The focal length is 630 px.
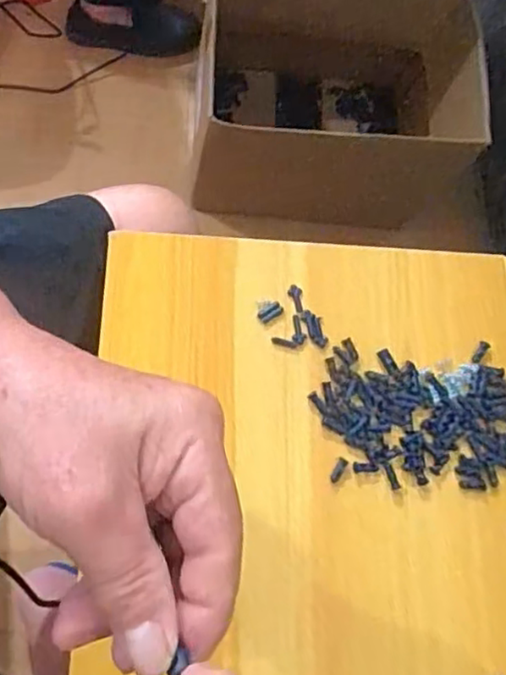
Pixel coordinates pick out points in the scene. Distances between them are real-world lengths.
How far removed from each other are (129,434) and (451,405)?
0.996 ft

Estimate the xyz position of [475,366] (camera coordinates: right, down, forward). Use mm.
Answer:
(153, 17, 472)

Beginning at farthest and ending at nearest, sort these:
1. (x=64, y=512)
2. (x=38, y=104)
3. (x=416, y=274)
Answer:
(x=38, y=104)
(x=416, y=274)
(x=64, y=512)

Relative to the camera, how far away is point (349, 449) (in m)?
0.445

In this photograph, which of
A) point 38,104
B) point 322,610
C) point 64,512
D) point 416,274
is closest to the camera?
point 64,512

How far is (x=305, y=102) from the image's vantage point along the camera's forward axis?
3.544 ft

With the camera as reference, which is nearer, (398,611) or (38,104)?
(398,611)

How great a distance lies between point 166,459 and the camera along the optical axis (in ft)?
0.700

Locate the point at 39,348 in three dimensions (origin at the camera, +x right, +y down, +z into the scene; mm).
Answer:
(-76, 4, 222)

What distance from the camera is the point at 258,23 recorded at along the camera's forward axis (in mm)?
936

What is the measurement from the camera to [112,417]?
0.691 feet

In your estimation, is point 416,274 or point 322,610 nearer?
point 322,610

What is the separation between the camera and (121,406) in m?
0.214

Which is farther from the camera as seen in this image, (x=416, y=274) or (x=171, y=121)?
(x=171, y=121)

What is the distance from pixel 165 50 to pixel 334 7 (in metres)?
0.315

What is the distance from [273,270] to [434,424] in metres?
0.149

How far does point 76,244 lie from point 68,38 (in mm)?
769

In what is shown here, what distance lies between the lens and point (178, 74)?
3.487 feet

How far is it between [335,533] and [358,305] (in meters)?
0.152

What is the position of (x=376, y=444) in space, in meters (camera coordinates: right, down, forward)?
(0.080, 0.067, 0.447)

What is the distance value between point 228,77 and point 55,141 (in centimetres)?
31.7

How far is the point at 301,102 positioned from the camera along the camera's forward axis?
42.56 inches

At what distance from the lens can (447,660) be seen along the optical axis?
0.428 meters
